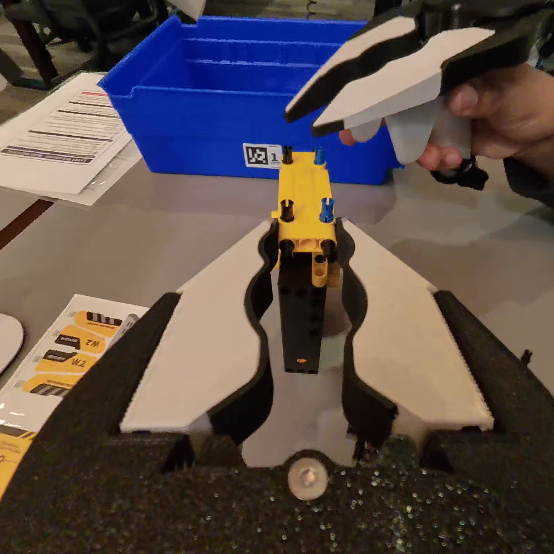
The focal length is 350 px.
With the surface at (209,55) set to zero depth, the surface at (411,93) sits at -31.6 cm.
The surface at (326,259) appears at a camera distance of 14.7 cm.
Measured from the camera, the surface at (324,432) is 22.7 cm away.
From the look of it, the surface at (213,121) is 33.5 cm from the camera.
